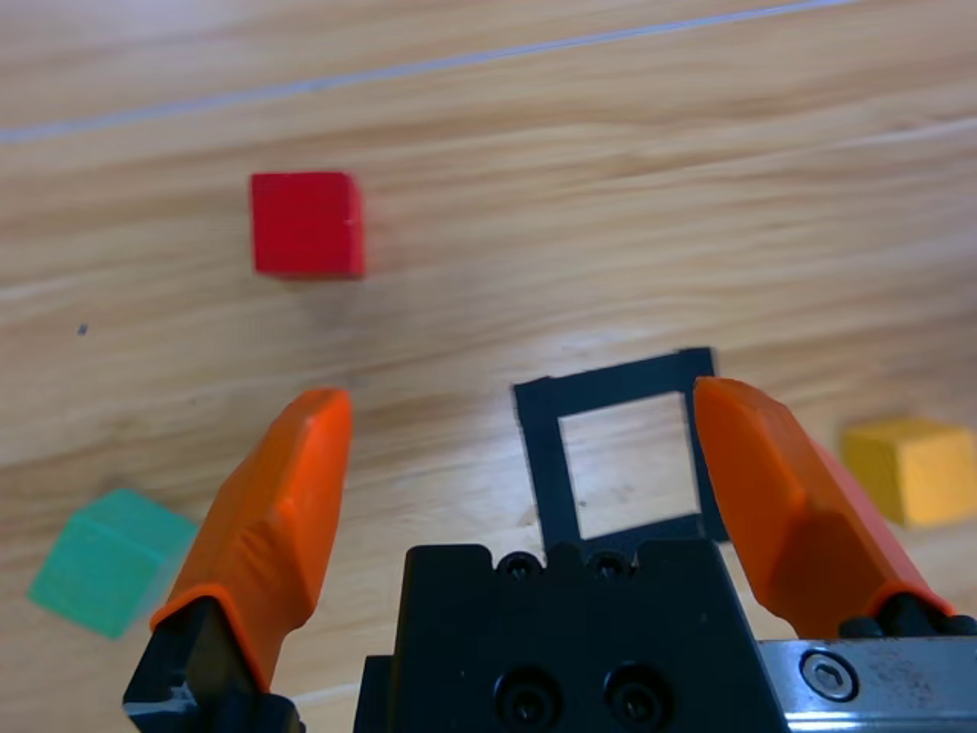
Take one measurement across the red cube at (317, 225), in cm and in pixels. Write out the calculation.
True size ≈ 4.1 cm
Edge pixels: (251, 228), (361, 224)
Apparent size = √((361 − 251)² + (228 − 224)²) = 110 px
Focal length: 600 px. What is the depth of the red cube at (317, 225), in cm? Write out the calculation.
Depth = focal length × true size / apparent size = 600 × 4.1 / 110 = 22.4 cm
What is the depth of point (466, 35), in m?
0.263
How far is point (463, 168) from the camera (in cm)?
27.0
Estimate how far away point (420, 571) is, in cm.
7.9
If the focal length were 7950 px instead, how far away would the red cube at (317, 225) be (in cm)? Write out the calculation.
Depth = focal length × true size / apparent size = 7950 × 4.1 / 110 = 296.3 cm
